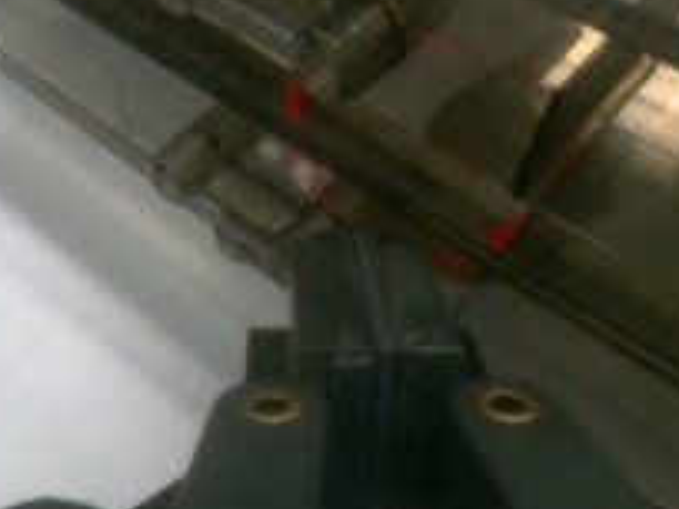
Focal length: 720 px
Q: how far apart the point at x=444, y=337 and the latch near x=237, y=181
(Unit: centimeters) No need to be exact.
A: roughly 6 cm
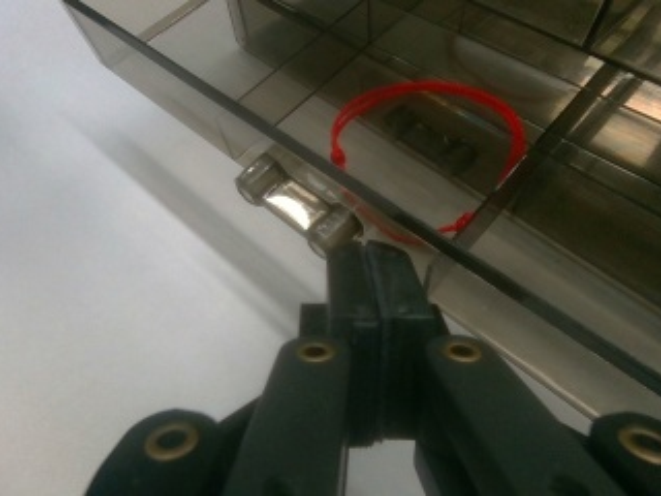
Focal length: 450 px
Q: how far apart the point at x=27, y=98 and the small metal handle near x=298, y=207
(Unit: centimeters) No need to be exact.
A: roughly 18 cm
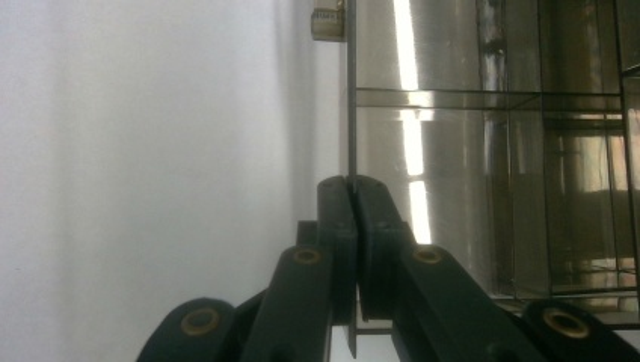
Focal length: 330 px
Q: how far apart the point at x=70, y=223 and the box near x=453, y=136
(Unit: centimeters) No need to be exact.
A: roughly 18 cm
